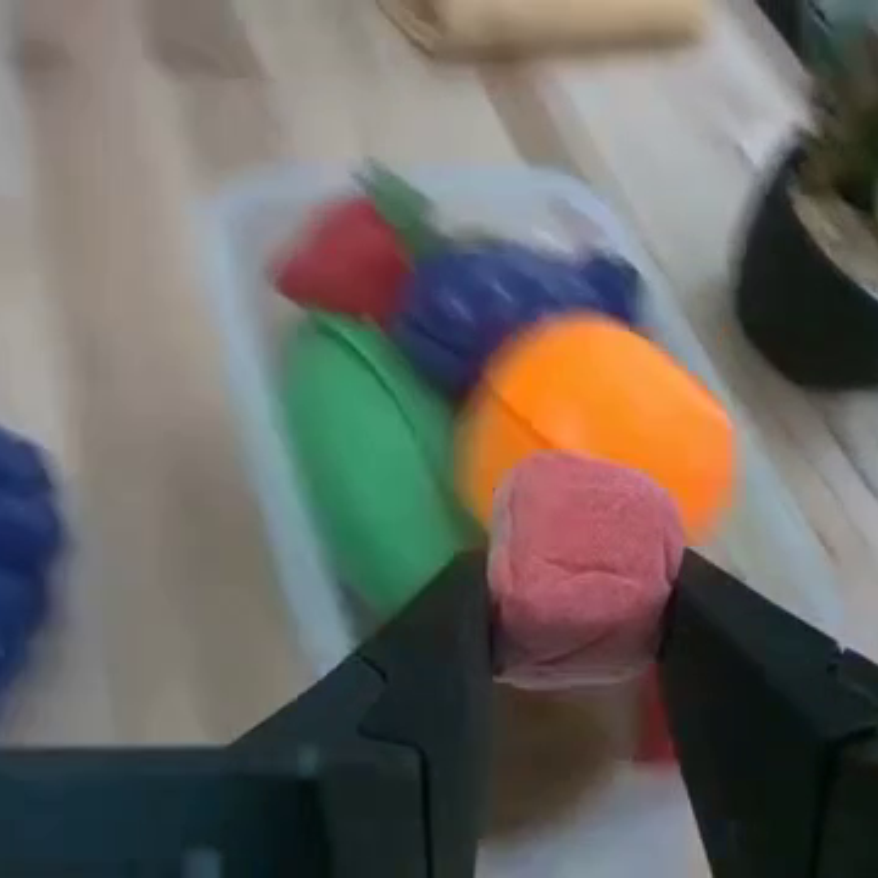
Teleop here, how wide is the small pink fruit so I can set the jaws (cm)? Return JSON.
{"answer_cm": 2.3}
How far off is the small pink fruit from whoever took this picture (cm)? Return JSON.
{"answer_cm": 9.3}
